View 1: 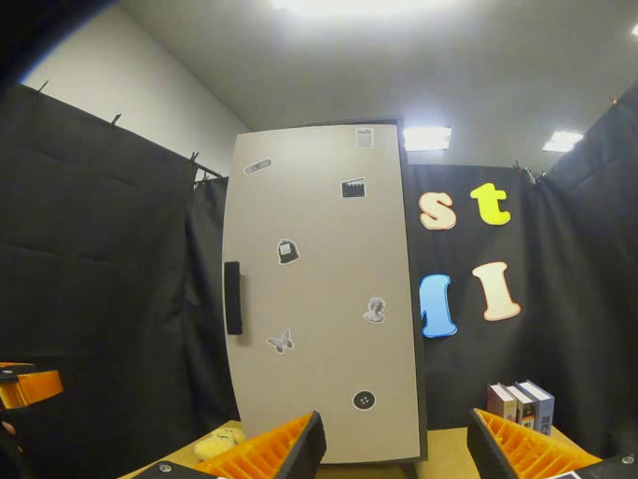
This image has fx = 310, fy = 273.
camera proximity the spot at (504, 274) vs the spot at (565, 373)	the spot at (565, 373)
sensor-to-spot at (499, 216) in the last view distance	69 centimeters
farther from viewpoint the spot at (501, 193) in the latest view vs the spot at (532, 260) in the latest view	the spot at (501, 193) in the latest view
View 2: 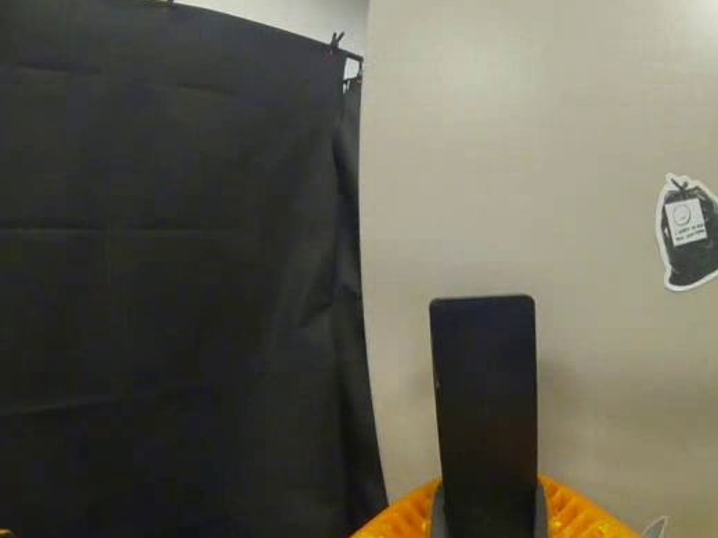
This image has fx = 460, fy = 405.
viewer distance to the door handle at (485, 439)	12 centimeters
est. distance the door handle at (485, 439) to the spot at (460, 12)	22 centimeters
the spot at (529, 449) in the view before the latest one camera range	6 centimeters
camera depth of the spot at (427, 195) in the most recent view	19 centimeters
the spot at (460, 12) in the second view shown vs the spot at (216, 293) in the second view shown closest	the spot at (460, 12) in the second view shown
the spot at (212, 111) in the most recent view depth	52 centimeters
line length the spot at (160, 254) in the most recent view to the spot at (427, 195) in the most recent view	41 centimeters
